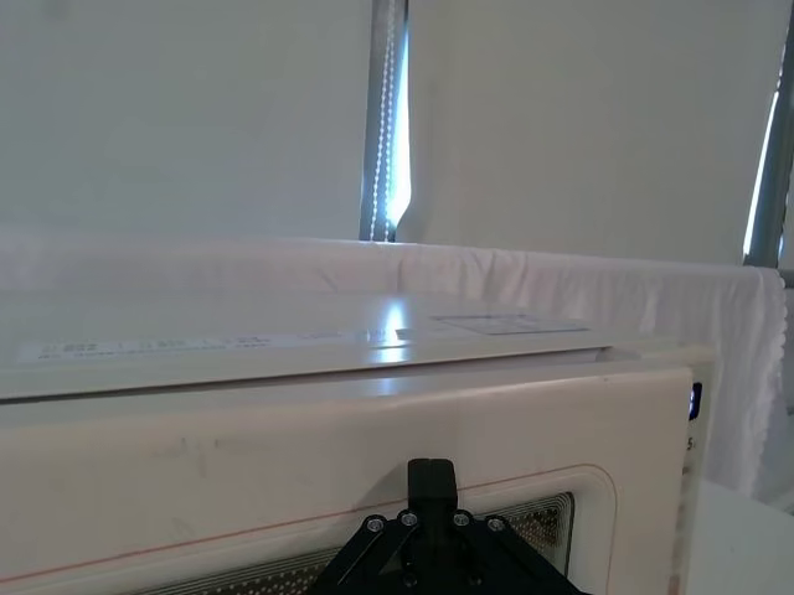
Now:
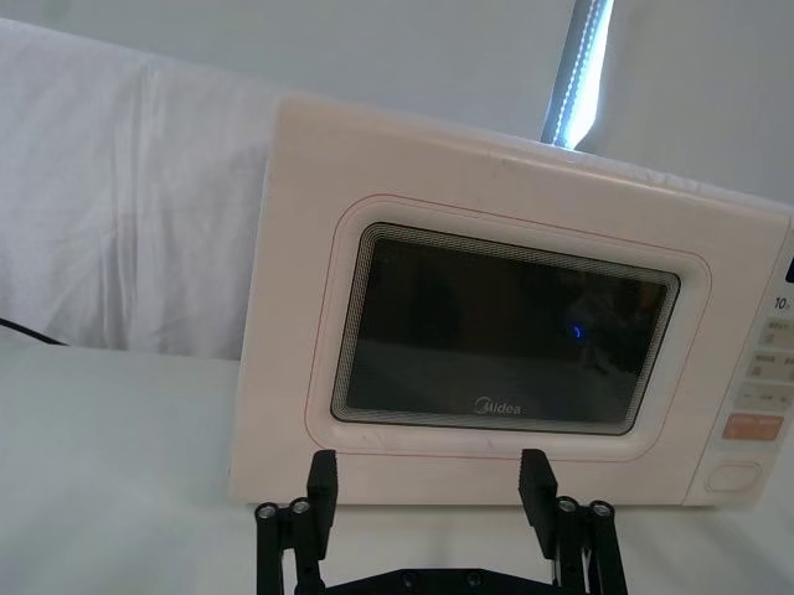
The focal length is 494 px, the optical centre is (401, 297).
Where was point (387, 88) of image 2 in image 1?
[165, 190]
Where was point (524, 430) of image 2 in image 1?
out of view
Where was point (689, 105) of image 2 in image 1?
[499, 169]
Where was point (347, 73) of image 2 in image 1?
[107, 178]
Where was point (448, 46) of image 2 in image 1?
[233, 134]
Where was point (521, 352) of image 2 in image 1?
out of view
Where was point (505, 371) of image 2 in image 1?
out of view
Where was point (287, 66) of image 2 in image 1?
[13, 178]
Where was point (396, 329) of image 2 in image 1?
out of view
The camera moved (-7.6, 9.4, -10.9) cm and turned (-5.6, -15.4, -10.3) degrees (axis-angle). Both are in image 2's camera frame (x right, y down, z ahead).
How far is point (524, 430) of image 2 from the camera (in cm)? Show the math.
Same point in image 1: out of view, so can't triangulate
Estimated depth ≈ 34.2 cm
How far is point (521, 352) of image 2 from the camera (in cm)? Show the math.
Same point in image 1: out of view, so can't triangulate
Estimated depth ≈ 32.4 cm
